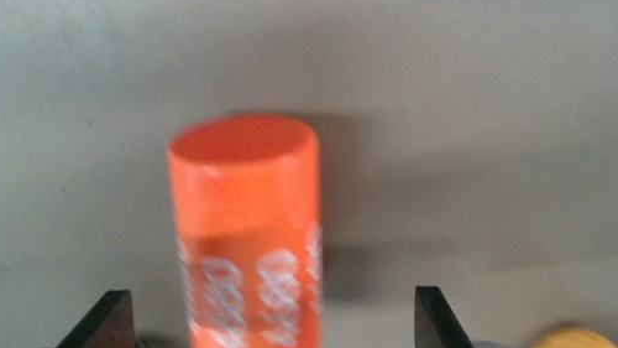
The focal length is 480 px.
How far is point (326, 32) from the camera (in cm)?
15.6
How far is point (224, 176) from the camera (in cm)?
13.3
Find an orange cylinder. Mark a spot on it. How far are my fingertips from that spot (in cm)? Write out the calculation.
Where the fingertips would meet: pixel (276, 299), depth ≈ 16.4 cm
Orange cylinder: pixel (246, 169), depth ≈ 13.3 cm
Ahead = object depth - fingertip depth = 13.3 - 16.4 = -3.1 cm
Right of the fingertips ≈ -0.6 cm
Down from the fingertips ≈ -4.8 cm
Straight-line distance = √(ahead² + right² + down²) = √((-3.1)² + (-0.6)² + (-4.8)²) = 5.7 cm
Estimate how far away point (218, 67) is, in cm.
16.5
